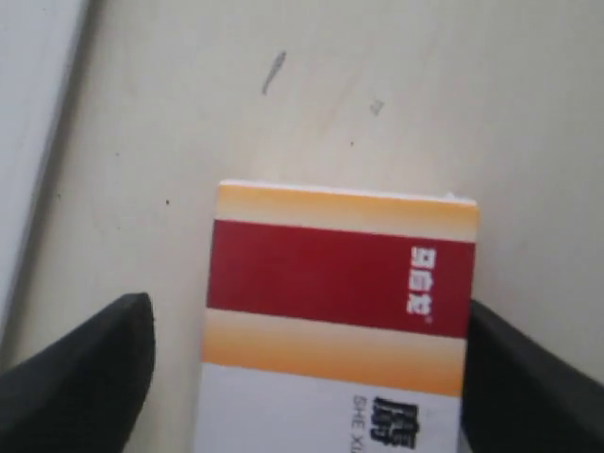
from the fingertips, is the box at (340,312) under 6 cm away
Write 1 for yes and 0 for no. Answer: 1
